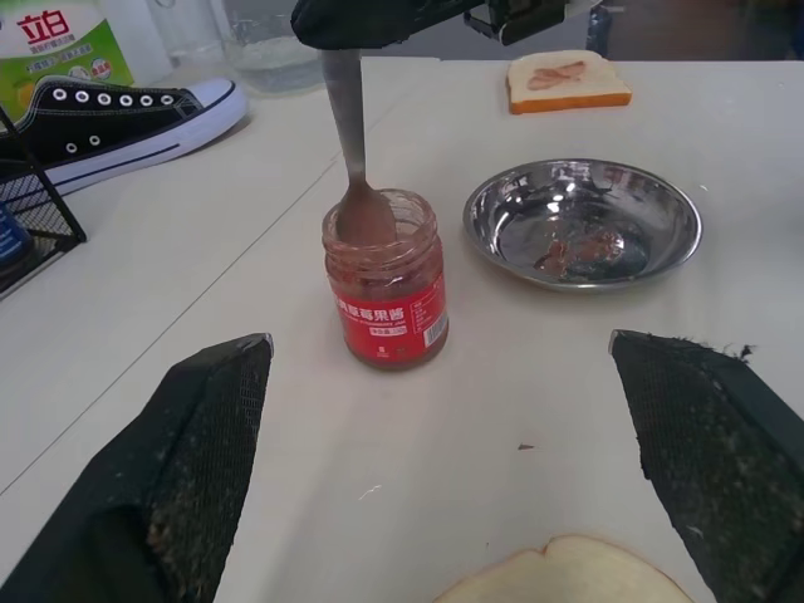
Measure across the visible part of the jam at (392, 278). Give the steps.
Actual size ≈ 5.0 cm
Edges: (335, 292), (443, 267)
Size in pixels = sqrt((443 - 335)^2 + (292 - 267)^2) = 111 px
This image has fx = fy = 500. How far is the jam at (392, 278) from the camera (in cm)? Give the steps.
Distance from the camera = focal length * actual size / size in pixels = 500 * 5.0 / 111 = 22.5 cm
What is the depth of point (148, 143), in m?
0.487
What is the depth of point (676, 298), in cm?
27.4
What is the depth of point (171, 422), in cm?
6.5
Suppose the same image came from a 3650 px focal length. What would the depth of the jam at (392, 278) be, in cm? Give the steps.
Distance from the camera = focal length * actual size / size in pixels = 3650 * 5.0 / 111 = 164.4 cm
